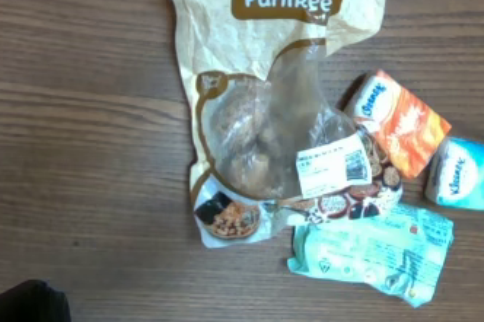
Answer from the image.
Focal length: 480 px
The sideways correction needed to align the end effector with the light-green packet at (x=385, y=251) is 7.4 centimetres to the right.
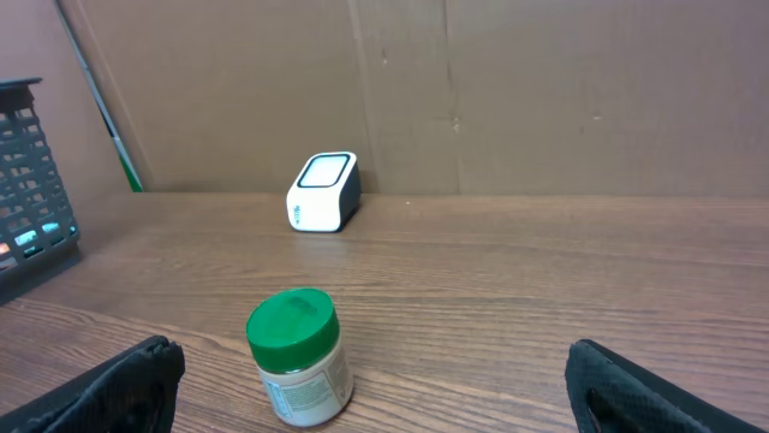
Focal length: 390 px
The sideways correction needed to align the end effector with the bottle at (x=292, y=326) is 6.3 centimetres to the left.
